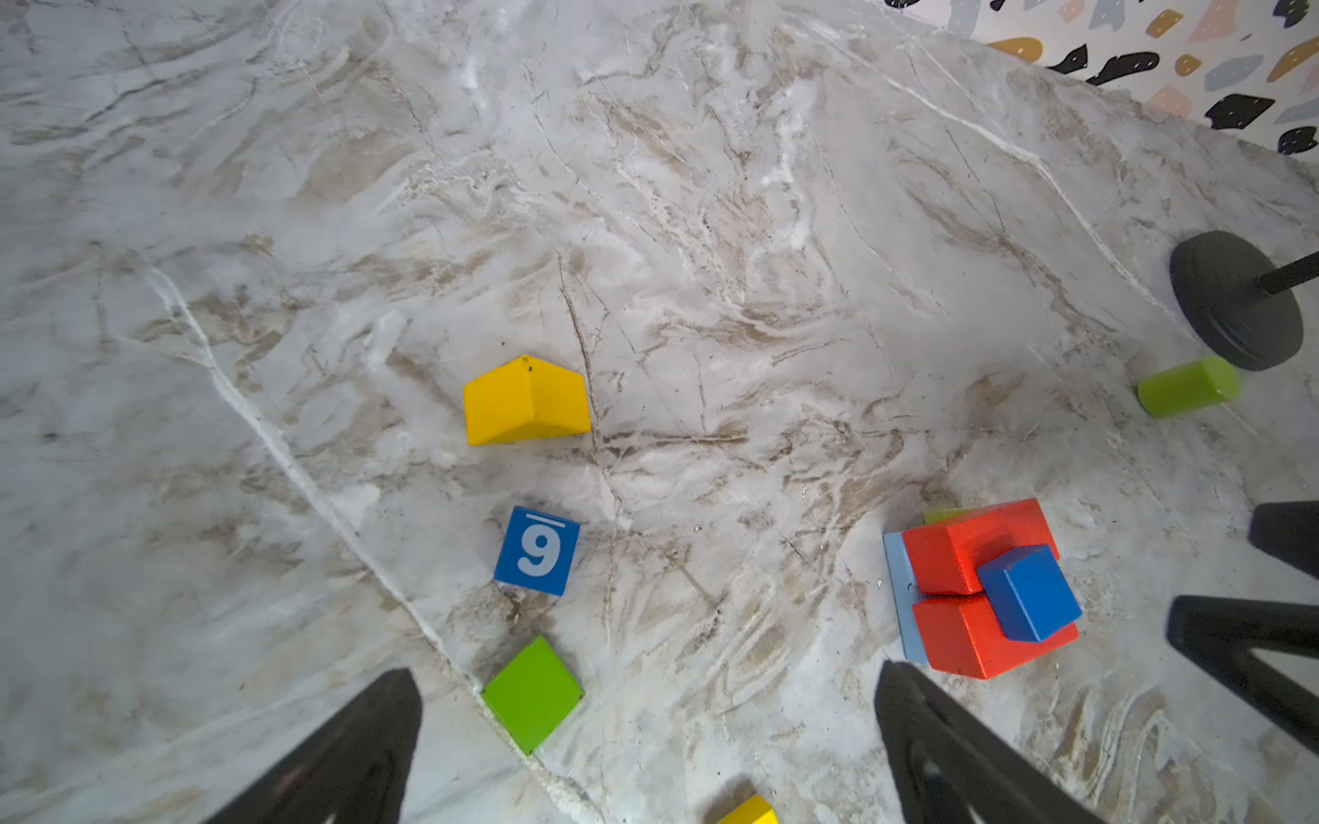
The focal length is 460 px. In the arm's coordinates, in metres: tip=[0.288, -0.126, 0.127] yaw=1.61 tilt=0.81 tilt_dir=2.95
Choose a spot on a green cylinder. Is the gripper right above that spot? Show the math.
Green cylinder: at (1186, 386)
Spot straight below the gripper: (582, 646)
Error right in the picture ≈ 0.391 m
Error up in the picture ≈ 0.143 m
Picture right, in the arm's axes = (cos(yaw), sin(yaw)) = (cos(1.61), sin(1.61)) = (-0.039, 0.999)
Picture up, in the arm's axes = (-sin(yaw), cos(yaw)) = (-0.999, -0.039)
Move = error right * picture right + error up * picture up = 0.391 * (-0.039, 0.999) + 0.143 * (-0.999, -0.039) = (-0.158, 0.385) m
New position = tip + move = (0.288, -0.126) + (-0.158, 0.385) = (0.130, 0.259) m
Length of the move = sqrt((-0.158)^2 + 0.385^2) = 0.416 m
Lined up (within 0.02 m)? 0.416 >= 0.02, so no
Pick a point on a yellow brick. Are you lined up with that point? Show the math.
Yellow brick: at (527, 401)
Spot straight below the gripper: (582, 646)
Error right in the picture ≈ -0.031 m
Error up in the picture ≈ 0.094 m
Picture right, in the arm's axes = (cos(yaw), sin(yaw)) = (cos(1.61), sin(1.61)) = (-0.039, 0.999)
Picture up, in the arm's axes = (-sin(yaw), cos(yaw)) = (-0.999, -0.039)
Move = error right * picture right + error up * picture up = -0.031 * (-0.039, 0.999) + 0.094 * (-0.999, -0.039) = (-0.093, -0.035) m
New position = tip + move = (0.288, -0.126) + (-0.093, -0.035) = (0.195, -0.161) m
Length of the move = sqrt((-0.093)^2 + (-0.035)^2) = 0.099 m
Lined up (within 0.02 m)? 0.099 >= 0.02, so no
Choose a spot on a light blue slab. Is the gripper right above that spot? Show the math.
Light blue slab: at (901, 599)
Spot straight below the gripper: (582, 646)
Error right in the picture ≈ 0.165 m
Error up in the picture ≈ 0.017 m
Picture right, in the arm's axes = (cos(yaw), sin(yaw)) = (cos(1.61), sin(1.61)) = (-0.039, 0.999)
Picture up, in the arm's axes = (-sin(yaw), cos(yaw)) = (-0.999, -0.039)
Move = error right * picture right + error up * picture up = 0.165 * (-0.039, 0.999) + 0.017 * (-0.999, -0.039) = (-0.023, 0.164) m
New position = tip + move = (0.288, -0.126) + (-0.023, 0.164) = (0.265, 0.038) m
Length of the move = sqrt((-0.023)^2 + 0.164^2) = 0.166 m
Lined up (within 0.02 m)? 0.166 >= 0.02, so no
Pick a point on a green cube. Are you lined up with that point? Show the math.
Green cube: at (533, 693)
Spot straight below the gripper: (582, 646)
Error right in the picture ≈ -0.021 m
Error up in the picture ≈ -0.014 m
Picture right, in the arm's axes = (cos(yaw), sin(yaw)) = (cos(1.61), sin(1.61)) = (-0.039, 0.999)
Picture up, in the arm's axes = (-sin(yaw), cos(yaw)) = (-0.999, -0.039)
Move = error right * picture right + error up * picture up = -0.021 * (-0.039, 0.999) + (-0.014) * (-0.999, -0.039) = (0.015, -0.020) m
New position = tip + move = (0.288, -0.126) + (0.015, -0.020) = (0.303, -0.146) m
Length of the move = sqrt(0.015^2 + (-0.020)^2) = 0.025 m
Lined up (within 0.02 m)? 0.025 >= 0.02, so no
